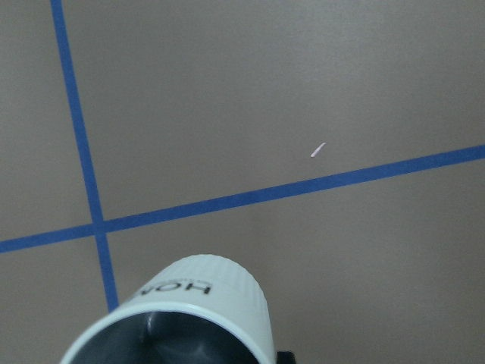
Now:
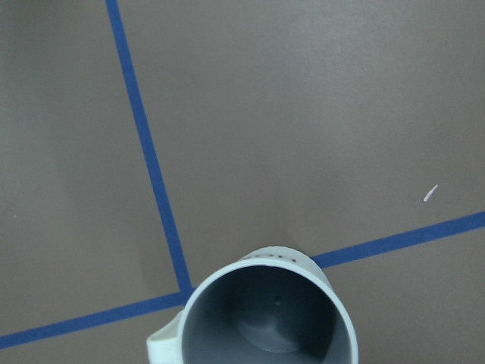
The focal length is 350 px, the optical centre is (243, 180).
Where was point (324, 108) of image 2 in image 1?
[235, 66]
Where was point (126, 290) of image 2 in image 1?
[43, 219]
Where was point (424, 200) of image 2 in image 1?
[312, 156]
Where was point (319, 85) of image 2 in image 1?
[232, 44]
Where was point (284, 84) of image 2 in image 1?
[201, 40]
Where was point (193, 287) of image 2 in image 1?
[105, 220]
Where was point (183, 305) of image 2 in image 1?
[93, 235]
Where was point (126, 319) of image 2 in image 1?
[42, 246]
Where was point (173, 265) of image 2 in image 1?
[87, 200]
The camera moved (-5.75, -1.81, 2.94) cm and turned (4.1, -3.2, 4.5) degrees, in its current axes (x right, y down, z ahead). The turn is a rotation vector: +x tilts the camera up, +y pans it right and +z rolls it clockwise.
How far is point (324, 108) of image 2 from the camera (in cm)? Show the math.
Match in image 1: (235, 66)
Lens distortion: small
With the camera's turn undone = (235, 66) rotated by (-4.1, 3.2, -4.5) degrees = (247, 93)
Shift in x = 247 - 324 = -77 px
Pixels from centre = 247 - 243 = 4 px
Depth = (focal length * move right - pixels from centre * move ahead) / shift = (350 * (-5.75) - 4 * 2.94) / (-77) = (-2012.5 - 11.76) / (-77) = -2024.26 / (-77) = 26.3 cm
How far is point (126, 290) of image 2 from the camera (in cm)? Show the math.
Match in image 1: (43, 219)
Lens distortion: small
With the camera's turn undone = (43, 219) rotated by (-4.1, 3.2, -4.5) degrees = (70, 258)
Shift in x = 70 - 126 = -56 px
Pixels from centre = 70 - 243 = -173 px
Depth = (focal length * move right - pixels from centre * move ahead) / shift = (350 * (-5.75) - (-173) * 2.94) / (-56) = (-2012.5 - (-508.62)) / (-56) = -1503.88 / (-56) = 26.9 cm
